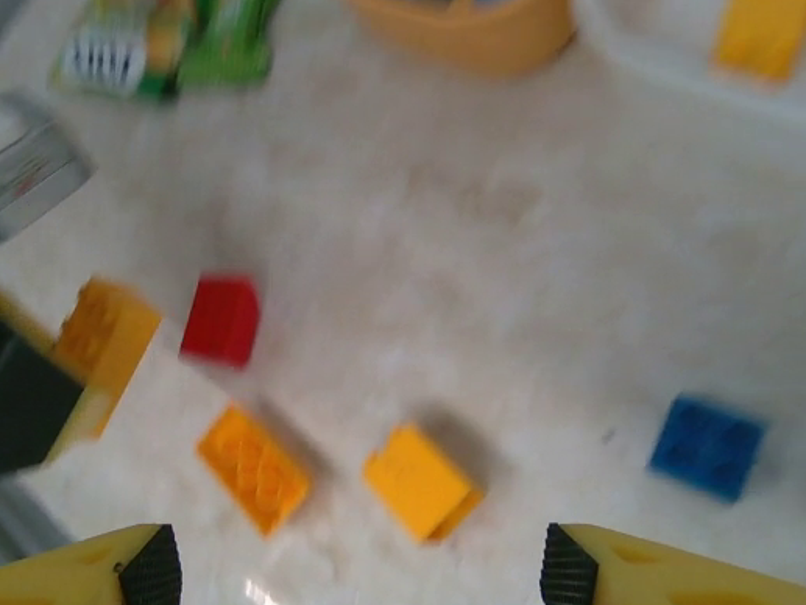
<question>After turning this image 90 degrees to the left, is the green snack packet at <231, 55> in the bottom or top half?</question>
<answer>Bottom.</answer>
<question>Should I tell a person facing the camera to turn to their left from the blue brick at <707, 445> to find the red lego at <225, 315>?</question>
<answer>No.</answer>
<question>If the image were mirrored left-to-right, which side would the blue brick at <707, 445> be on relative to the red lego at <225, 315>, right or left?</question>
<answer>Left.</answer>
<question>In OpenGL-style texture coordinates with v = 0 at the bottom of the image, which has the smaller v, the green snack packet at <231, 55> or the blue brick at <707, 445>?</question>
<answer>The blue brick.</answer>
